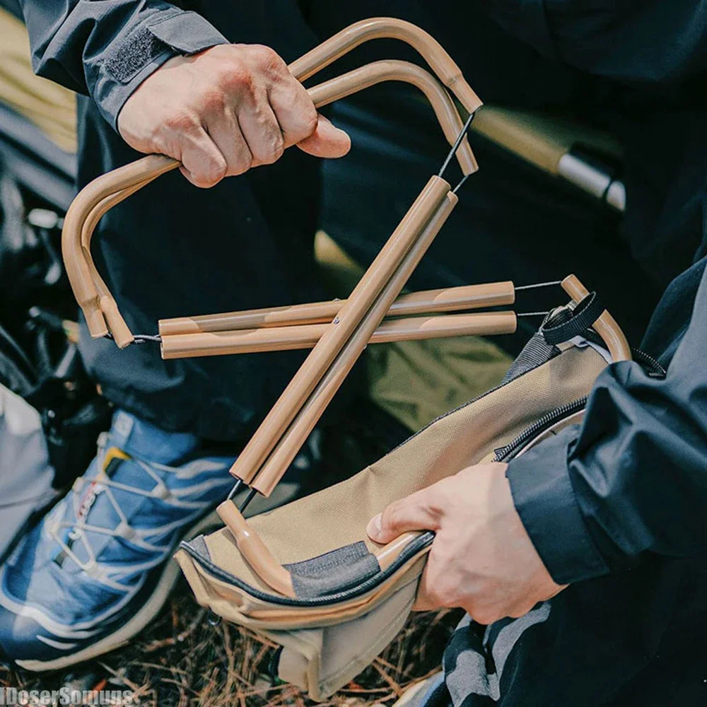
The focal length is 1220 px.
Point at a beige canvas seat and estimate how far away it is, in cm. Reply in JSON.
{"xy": [342, 547], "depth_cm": 82.9}
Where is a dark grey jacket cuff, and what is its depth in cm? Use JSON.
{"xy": [554, 511], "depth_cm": 75.5}
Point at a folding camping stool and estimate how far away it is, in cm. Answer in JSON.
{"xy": [324, 527], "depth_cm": 85.0}
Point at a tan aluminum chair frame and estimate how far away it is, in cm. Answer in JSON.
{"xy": [351, 310], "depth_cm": 82.5}
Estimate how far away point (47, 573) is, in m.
1.085
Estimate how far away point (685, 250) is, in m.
0.883
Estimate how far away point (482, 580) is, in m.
0.769
